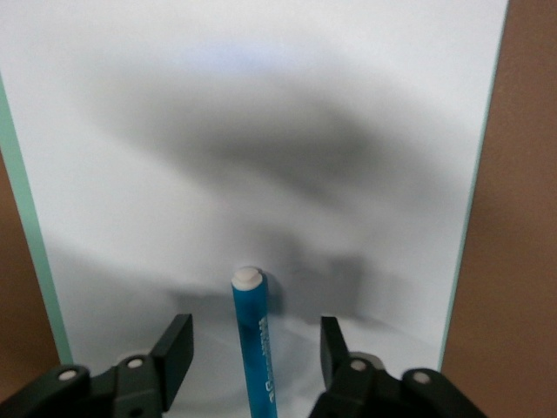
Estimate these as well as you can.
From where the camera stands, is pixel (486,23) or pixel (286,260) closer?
Pixel (486,23) is in front.
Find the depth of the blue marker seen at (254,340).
The depth is 16.7cm.
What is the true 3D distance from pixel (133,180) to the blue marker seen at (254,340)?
Roughly 9.8cm in a straight line.
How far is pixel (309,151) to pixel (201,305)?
10.0cm or so.
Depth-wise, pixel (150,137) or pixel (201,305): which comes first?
Looks like pixel (150,137).
